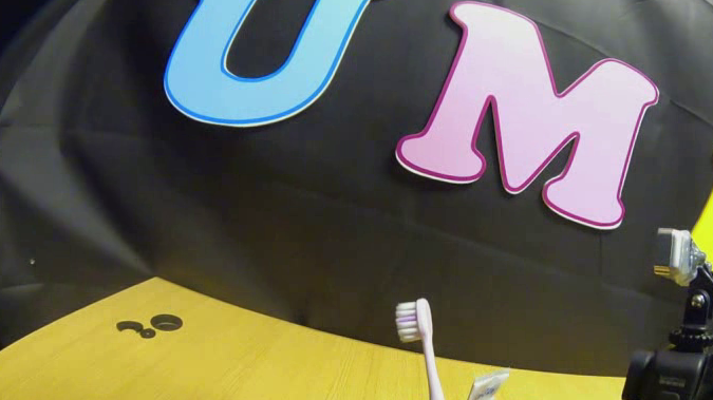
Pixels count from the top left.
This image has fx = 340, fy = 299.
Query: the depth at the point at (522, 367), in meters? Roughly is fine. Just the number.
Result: 0.49
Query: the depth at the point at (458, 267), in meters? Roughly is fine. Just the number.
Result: 0.46
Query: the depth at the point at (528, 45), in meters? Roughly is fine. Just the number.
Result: 0.38
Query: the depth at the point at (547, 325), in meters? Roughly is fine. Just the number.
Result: 0.47
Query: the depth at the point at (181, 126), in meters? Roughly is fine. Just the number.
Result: 0.46
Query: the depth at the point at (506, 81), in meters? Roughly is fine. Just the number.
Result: 0.39
